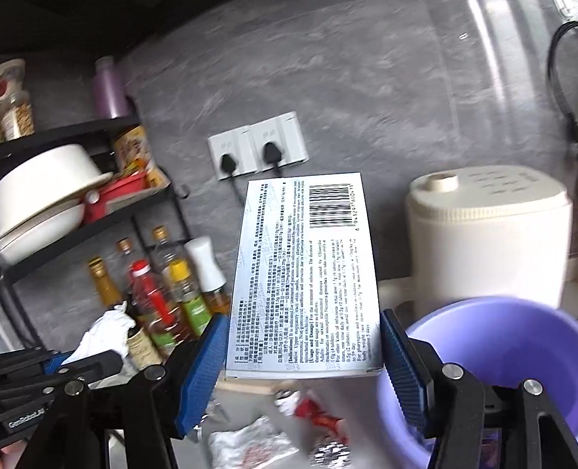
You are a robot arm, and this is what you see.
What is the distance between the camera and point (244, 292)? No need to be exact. 5in
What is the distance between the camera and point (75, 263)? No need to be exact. 20in
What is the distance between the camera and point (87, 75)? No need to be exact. 20in
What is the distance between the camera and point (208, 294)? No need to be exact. 23in
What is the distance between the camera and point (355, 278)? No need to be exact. 5in
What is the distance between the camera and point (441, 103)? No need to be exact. 15in
